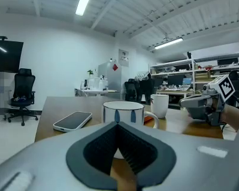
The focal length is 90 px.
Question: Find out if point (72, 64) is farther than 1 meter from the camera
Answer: Yes

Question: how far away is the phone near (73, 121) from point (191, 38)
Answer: 4.33 meters

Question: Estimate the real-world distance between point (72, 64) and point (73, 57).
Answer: 0.20 meters

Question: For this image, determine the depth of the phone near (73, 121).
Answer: 0.27 meters

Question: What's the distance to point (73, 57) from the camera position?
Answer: 2.25 meters

